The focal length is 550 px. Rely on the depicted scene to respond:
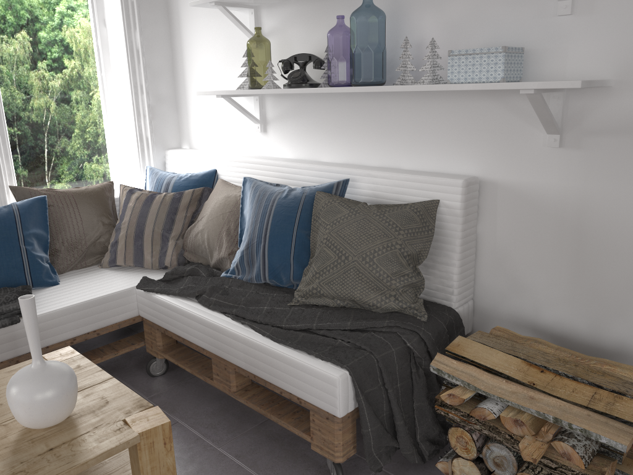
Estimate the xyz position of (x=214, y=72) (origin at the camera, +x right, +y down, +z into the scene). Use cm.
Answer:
(-56, -90, 301)

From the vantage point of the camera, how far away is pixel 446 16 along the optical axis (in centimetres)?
200

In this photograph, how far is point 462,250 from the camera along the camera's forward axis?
2021mm

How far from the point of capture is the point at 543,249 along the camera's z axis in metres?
1.94

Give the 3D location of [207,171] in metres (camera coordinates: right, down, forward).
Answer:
(-0.59, -0.36, 2.98)

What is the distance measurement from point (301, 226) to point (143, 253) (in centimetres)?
89

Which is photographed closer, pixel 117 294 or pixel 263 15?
pixel 117 294

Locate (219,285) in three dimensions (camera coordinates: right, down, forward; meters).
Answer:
(-0.40, 0.20, 2.29)

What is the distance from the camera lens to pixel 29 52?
2.94 meters

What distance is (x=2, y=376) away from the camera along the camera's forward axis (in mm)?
1562

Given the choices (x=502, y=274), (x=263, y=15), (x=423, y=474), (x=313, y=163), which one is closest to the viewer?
(x=423, y=474)

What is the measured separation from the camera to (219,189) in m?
2.68

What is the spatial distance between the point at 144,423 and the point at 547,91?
147 cm

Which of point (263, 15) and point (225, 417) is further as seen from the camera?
point (263, 15)

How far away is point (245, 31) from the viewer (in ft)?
8.75

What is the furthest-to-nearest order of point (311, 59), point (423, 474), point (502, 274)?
point (311, 59), point (502, 274), point (423, 474)

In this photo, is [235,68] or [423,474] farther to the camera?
[235,68]

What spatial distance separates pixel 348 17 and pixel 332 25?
3.8 inches

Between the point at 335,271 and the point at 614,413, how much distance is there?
949 mm

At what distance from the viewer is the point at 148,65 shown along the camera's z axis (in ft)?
10.3

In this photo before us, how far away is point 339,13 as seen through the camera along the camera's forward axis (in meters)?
2.34

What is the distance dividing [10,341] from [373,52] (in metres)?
8.40

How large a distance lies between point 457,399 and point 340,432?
38 centimetres
